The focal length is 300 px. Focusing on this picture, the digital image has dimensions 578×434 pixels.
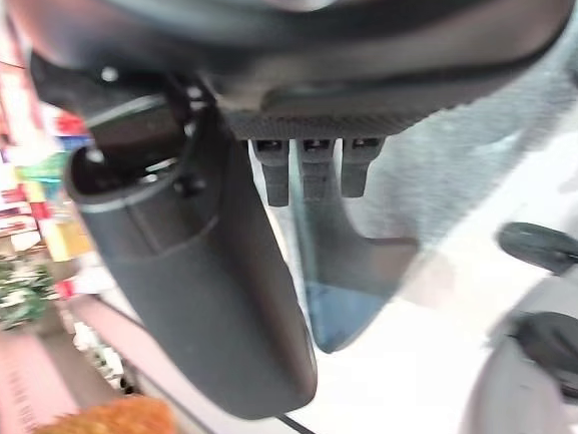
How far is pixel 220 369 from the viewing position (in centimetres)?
7.0

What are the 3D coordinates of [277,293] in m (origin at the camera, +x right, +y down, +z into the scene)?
(-0.003, 0.018, 0.070)

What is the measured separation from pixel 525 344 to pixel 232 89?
1.087ft

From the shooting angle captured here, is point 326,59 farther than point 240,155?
No

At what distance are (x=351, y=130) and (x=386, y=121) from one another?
0.011 m

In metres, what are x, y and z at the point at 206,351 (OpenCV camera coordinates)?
(-0.018, 0.030, 0.066)

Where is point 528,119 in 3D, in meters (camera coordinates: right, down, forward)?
(0.372, -0.151, 0.479)

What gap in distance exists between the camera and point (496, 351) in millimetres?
268

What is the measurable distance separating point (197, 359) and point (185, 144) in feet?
0.155

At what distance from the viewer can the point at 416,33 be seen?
4.1 cm

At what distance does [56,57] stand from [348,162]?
4.28 inches

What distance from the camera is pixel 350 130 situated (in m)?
0.073

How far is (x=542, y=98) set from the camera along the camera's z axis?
0.460 m

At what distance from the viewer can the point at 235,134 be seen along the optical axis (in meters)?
0.070

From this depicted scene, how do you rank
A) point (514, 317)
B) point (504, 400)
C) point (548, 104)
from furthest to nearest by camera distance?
point (548, 104) → point (514, 317) → point (504, 400)

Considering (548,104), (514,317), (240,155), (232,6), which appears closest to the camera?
(232,6)

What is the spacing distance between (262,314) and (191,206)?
1.17 inches

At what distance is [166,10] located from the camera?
38mm

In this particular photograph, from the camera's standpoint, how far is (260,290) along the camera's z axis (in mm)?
64

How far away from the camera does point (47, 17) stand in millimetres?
40

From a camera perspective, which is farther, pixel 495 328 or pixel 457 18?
pixel 495 328

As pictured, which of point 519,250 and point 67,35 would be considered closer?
point 67,35

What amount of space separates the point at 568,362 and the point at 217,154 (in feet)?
1.070
